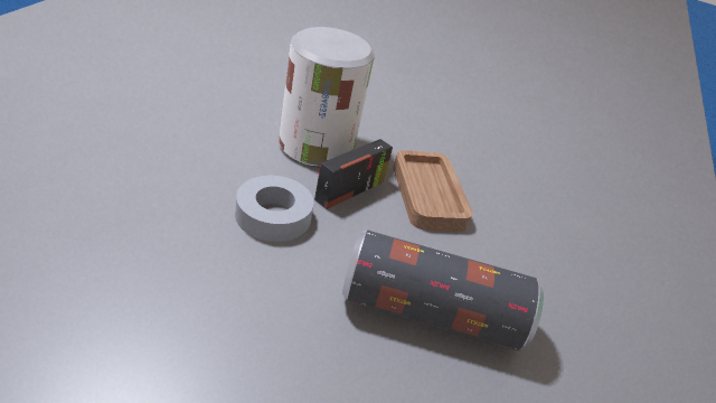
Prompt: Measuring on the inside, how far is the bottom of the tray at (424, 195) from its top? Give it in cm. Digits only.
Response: 0.8

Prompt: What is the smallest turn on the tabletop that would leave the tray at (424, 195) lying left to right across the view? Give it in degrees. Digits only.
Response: 82

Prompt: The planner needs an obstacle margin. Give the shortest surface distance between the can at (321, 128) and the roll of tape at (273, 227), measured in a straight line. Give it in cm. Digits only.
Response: 4.8

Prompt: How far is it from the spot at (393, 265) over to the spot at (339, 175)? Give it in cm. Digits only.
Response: 12.2

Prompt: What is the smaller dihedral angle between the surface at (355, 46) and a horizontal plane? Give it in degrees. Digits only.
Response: 0

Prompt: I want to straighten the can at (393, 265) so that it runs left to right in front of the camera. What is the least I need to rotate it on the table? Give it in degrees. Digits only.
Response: 12

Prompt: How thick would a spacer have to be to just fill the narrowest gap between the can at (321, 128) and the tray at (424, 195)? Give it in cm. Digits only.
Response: 4.1

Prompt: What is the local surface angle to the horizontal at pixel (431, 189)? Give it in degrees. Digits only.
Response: 0

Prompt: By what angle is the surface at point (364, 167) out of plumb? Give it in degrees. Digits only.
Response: 0

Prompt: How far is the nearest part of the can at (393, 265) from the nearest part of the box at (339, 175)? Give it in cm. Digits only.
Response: 7.0

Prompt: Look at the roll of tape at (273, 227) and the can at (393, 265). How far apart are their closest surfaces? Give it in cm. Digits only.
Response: 5.2

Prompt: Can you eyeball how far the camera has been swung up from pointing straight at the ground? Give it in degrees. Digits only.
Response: 53

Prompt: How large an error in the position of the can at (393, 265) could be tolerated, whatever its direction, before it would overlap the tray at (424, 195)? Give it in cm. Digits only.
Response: 6.8

